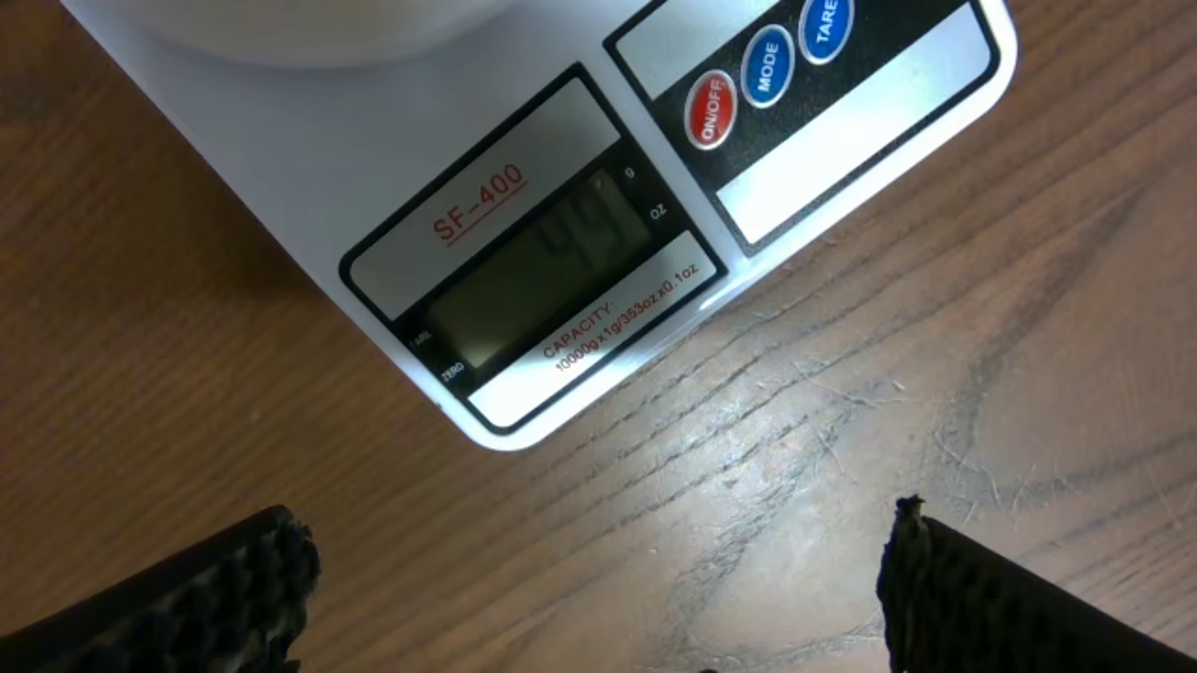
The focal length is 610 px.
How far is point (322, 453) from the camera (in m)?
0.166
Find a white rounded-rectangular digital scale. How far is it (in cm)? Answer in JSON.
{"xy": [533, 187], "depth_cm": 13.0}
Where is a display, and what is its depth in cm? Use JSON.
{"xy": [563, 258], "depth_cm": 13.6}
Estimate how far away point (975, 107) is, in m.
0.133
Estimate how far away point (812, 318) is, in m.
0.160
